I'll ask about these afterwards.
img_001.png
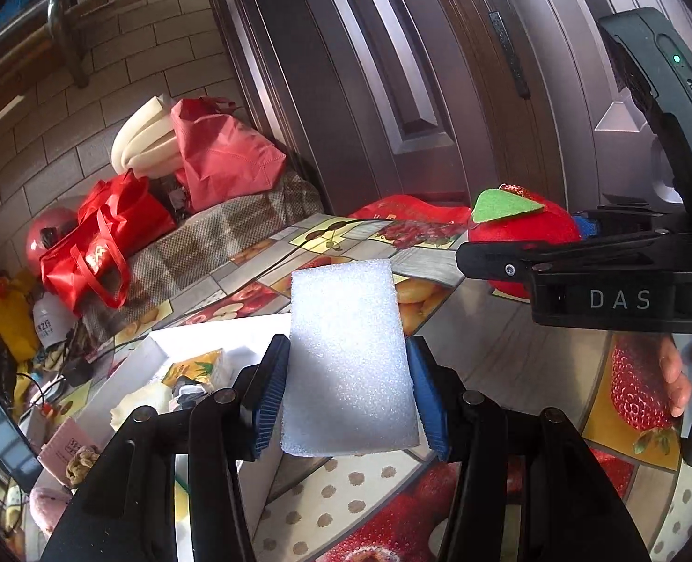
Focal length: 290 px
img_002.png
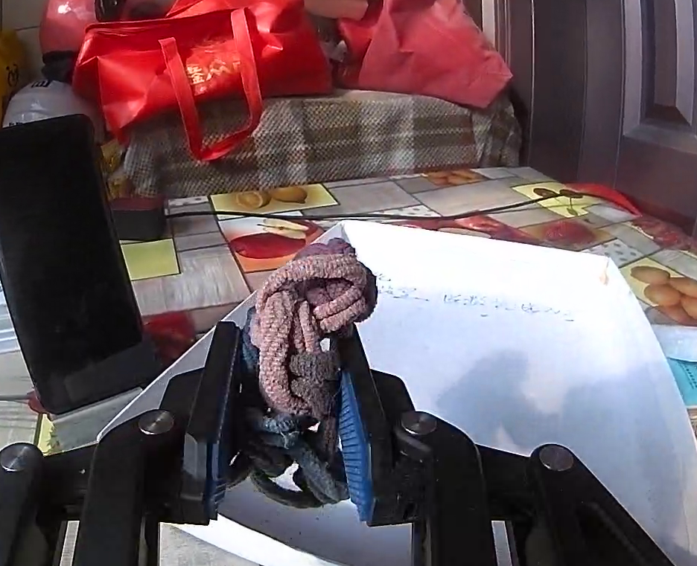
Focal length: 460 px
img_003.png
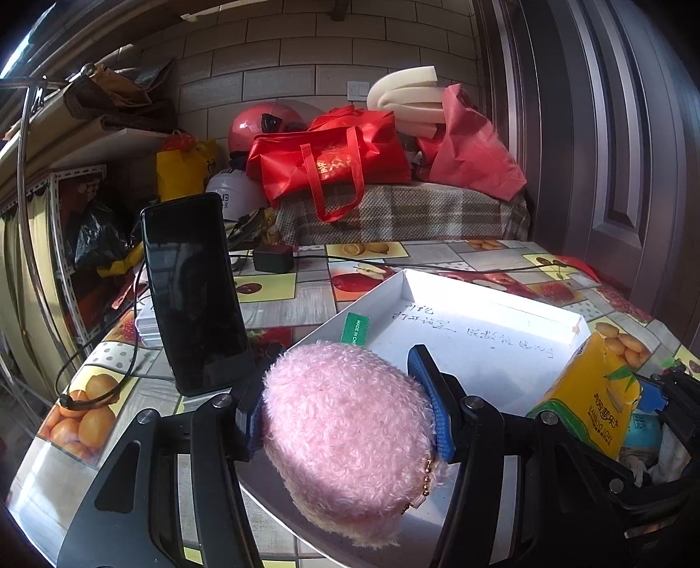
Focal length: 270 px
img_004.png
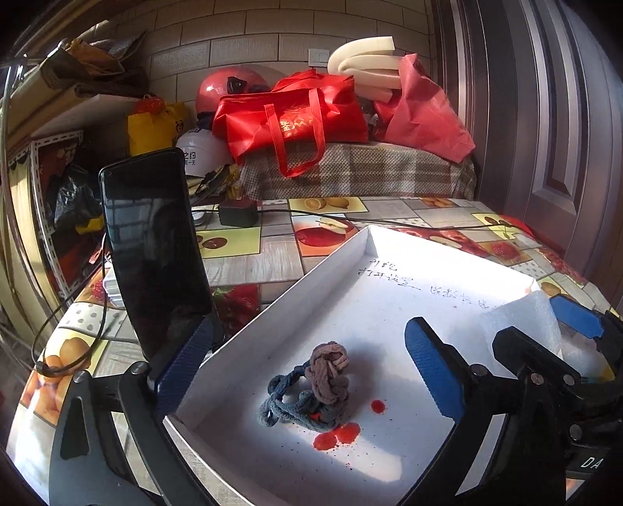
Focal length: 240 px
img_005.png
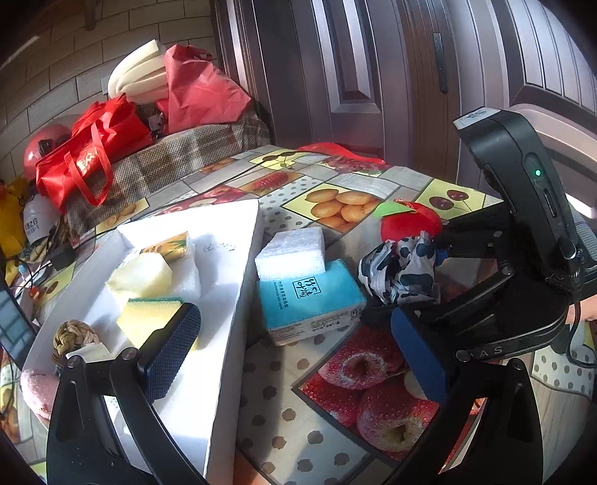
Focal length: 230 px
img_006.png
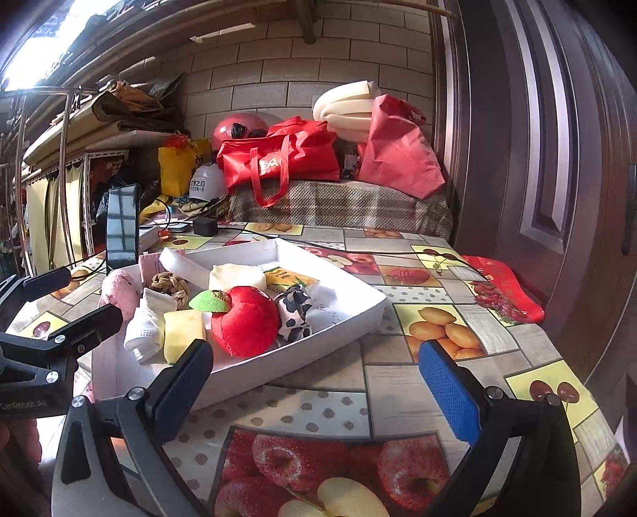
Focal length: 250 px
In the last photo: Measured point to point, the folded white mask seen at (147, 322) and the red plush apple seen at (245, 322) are 4.2 inches apart.
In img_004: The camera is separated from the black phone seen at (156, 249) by 5.9 inches.
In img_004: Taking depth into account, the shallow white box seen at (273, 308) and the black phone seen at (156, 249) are 3.9 inches apart.
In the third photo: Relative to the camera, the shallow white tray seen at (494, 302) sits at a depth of 11.3 inches.
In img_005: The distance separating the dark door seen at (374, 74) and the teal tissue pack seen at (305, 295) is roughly 27.7 inches.
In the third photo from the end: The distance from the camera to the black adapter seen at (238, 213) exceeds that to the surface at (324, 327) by 7.5 inches.
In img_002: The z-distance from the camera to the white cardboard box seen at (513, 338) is 12.4 inches.
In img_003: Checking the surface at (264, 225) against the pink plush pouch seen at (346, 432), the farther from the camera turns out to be the surface at (264, 225).
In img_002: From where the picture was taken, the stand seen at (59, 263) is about 8.3 inches away.
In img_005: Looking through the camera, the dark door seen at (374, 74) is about 20.8 inches away.
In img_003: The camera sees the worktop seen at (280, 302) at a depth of 13.9 inches.
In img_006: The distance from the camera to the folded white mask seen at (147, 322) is 7.8 inches.
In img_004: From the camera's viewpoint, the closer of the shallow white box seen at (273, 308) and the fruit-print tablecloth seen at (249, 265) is the shallow white box.
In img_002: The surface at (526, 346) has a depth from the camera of 12.0 inches.
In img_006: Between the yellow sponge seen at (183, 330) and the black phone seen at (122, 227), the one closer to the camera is the yellow sponge.
